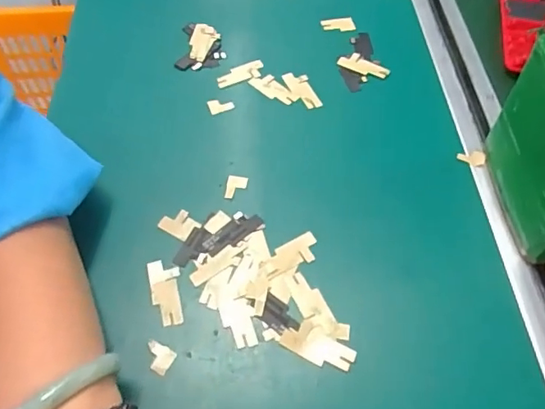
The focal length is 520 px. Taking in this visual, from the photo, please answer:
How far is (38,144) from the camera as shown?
316 millimetres

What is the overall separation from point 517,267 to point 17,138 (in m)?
0.311

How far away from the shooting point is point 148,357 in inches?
11.91

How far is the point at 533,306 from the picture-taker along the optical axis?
1.040ft

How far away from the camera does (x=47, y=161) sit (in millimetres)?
309

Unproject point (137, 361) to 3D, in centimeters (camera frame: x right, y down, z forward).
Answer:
(-7.3, 8.2, 30.1)

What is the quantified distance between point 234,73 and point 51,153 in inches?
6.17

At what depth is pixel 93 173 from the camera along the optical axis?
322mm

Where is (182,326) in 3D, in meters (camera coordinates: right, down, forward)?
(-0.050, 0.066, 0.311)

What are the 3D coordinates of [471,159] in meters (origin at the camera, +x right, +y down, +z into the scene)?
(0.140, -0.033, 0.364)

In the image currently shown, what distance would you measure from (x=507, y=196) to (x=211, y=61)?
0.242m

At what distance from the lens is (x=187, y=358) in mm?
303

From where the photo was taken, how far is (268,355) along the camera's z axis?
30.3cm

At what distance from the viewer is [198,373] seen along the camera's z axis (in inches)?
11.84

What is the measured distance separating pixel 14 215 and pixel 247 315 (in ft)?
0.449

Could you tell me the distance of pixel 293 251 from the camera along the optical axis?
332mm
